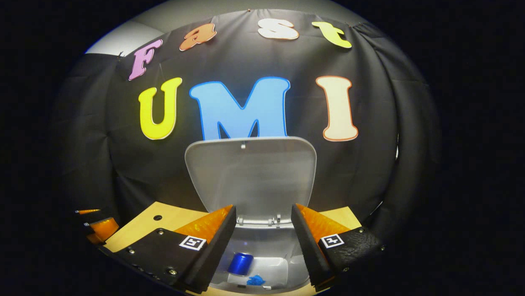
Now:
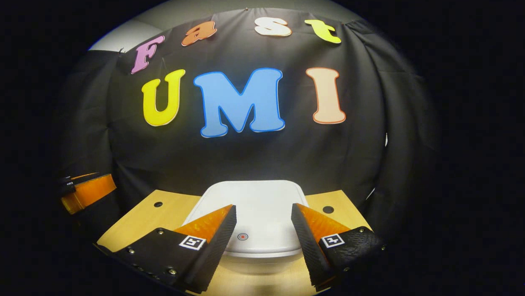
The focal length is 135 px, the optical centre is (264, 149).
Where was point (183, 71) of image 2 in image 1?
[180, 80]
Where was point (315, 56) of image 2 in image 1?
[325, 63]
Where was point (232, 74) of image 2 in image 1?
[232, 84]
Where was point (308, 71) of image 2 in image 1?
[318, 81]
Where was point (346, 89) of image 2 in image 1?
[358, 100]
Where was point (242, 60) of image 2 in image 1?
[244, 67]
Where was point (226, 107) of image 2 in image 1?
[226, 123]
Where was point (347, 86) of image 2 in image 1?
[360, 97]
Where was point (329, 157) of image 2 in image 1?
[337, 175]
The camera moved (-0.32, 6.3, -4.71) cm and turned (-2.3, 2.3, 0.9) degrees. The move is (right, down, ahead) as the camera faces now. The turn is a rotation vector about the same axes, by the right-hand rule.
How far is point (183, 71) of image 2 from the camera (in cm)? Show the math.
Same point in image 1: (180, 80)
Lens distortion: too large to triangulate
Depth by eye: about 41.6 cm
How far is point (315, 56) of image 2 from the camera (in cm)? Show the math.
Same point in image 1: (325, 63)
Lens distortion: too large to triangulate
Depth by eye: about 43.8 cm
